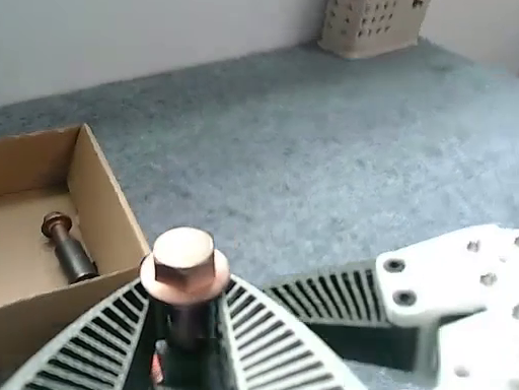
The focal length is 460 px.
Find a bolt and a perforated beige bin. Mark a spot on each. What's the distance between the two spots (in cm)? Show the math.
Bolt: pixel (182, 261), depth: about 10.1 cm
Perforated beige bin: pixel (375, 6), depth: about 55.3 cm
Offset across the image: about 33.5 cm
Depth offset = 55.3 - 10.1 = 45.2 cm
Straight-line distance = sqrt(offset across the image^2 + depth offset^2) = sqrt(33.5^2 + 45.2^2) = 56.3 cm
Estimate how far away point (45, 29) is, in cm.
43.5
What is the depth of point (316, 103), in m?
0.49
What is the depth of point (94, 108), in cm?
46.0
